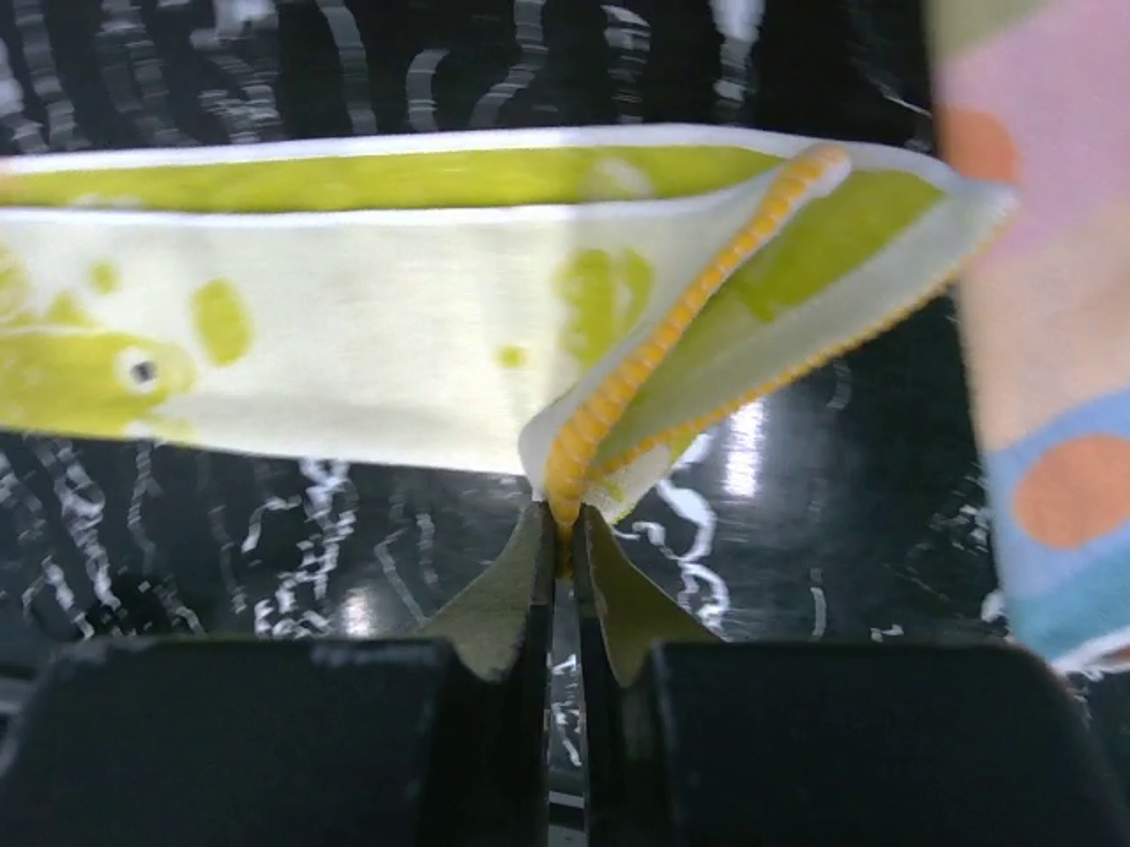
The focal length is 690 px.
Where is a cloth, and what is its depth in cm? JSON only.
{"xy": [433, 300], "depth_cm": 27.9}
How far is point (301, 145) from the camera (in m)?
0.266
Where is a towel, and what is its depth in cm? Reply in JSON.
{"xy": [1033, 71], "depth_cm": 19.3}
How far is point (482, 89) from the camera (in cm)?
24.3
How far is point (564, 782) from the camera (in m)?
0.377
